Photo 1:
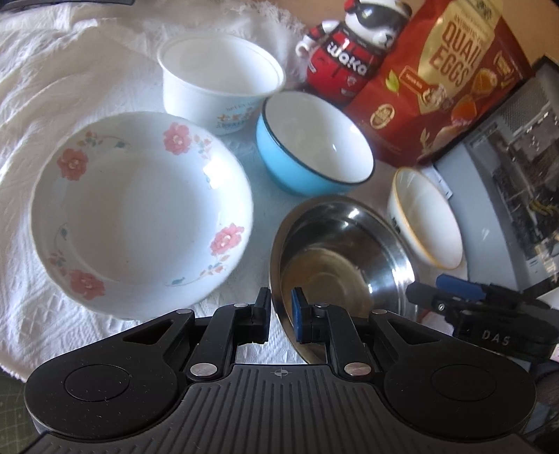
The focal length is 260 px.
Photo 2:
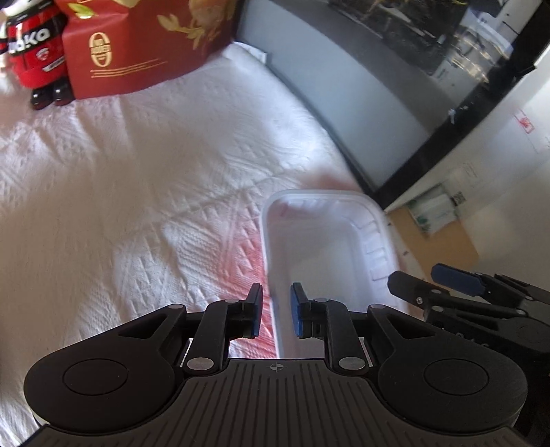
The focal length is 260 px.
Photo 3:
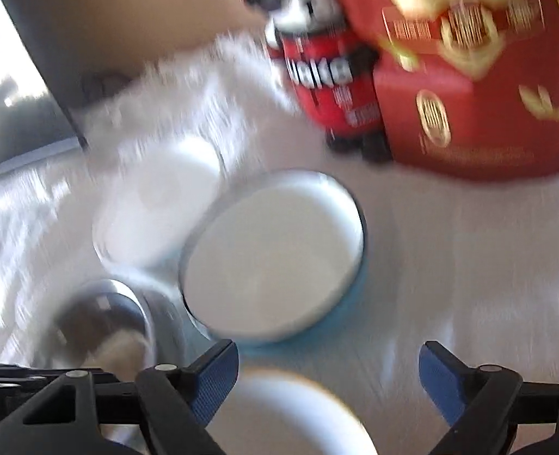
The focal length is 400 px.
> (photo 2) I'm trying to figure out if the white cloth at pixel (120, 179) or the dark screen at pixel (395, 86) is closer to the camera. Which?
dark screen
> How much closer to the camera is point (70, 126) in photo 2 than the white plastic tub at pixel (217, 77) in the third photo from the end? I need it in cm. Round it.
10
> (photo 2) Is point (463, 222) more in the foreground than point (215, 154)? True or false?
false
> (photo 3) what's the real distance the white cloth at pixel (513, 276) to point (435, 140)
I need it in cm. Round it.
12
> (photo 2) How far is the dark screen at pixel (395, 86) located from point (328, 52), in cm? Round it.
8
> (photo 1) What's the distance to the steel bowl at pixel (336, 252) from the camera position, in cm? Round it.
26
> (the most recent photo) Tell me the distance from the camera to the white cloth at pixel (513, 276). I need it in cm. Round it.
26
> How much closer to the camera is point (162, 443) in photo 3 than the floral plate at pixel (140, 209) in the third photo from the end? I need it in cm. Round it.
14
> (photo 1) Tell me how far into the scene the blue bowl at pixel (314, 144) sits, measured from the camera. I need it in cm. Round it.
30
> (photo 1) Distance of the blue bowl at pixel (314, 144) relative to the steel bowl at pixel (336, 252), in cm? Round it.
13
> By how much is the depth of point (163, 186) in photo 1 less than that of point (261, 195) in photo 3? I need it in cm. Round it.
10
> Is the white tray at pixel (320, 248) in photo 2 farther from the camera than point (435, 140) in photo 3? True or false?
false
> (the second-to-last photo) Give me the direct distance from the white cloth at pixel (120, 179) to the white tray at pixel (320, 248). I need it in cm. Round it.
19
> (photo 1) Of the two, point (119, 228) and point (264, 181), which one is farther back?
point (264, 181)
